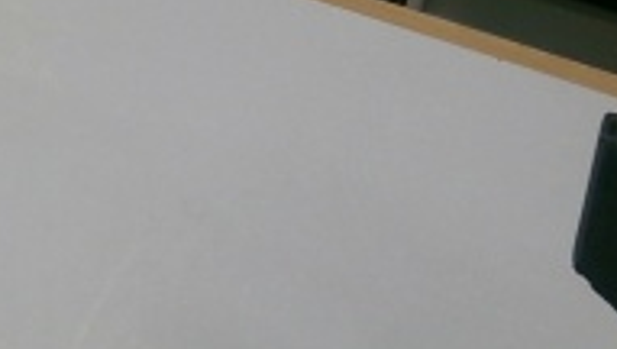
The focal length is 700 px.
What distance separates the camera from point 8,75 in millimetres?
297

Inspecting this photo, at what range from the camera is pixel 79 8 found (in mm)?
368

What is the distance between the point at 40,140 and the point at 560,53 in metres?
1.575

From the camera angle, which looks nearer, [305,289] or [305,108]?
[305,289]

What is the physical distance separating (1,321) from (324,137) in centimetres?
16.6

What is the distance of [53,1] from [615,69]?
1.513 meters

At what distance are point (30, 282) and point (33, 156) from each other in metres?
0.067

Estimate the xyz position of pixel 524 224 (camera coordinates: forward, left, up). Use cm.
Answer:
(29.8, -8.4, -1.9)

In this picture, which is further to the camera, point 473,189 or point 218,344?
point 473,189

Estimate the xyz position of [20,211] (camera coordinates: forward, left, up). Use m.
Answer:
(0.231, 0.099, -0.013)

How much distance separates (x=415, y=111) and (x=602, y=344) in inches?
5.62

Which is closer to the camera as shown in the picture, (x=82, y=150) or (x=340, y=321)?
(x=340, y=321)

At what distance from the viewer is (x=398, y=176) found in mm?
306

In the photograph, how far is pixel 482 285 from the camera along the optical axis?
0.261m

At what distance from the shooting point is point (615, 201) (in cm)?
9.3

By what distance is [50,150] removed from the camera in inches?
10.31

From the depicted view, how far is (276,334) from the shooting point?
217mm

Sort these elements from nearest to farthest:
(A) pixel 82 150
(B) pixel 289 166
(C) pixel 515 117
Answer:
(A) pixel 82 150 → (B) pixel 289 166 → (C) pixel 515 117

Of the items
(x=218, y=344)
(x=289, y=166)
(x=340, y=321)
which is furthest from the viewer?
(x=289, y=166)

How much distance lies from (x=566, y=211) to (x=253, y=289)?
0.493 feet

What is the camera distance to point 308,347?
217mm

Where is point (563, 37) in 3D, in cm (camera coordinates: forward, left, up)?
(165.3, -56.0, 31.0)

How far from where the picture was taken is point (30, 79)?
0.983 ft
